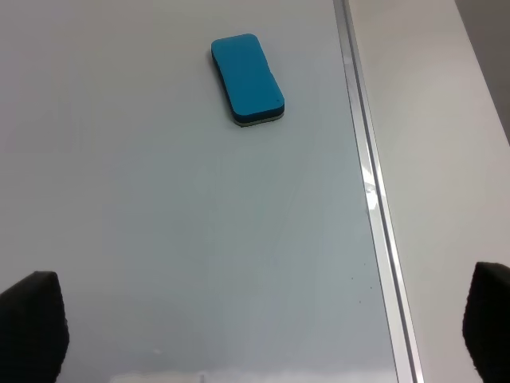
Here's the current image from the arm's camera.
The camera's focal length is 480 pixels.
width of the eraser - 5.2 cm.
